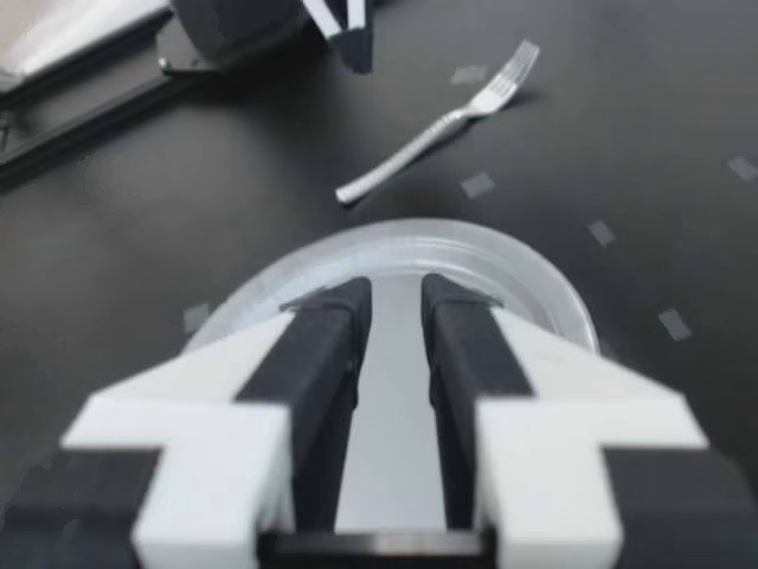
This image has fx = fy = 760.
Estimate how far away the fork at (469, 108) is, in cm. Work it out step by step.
Actual size ≈ 18.2 cm
Edges: (348, 205), (538, 54)
Size in the image = √((538 - 348)² + (205 - 54)²) = 243 px
Depth = focal length · actual size / size in the image = 760 · 18.2 / 243 = 56.9 cm
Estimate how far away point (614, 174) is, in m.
0.464
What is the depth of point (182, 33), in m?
0.781
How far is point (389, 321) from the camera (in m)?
0.446
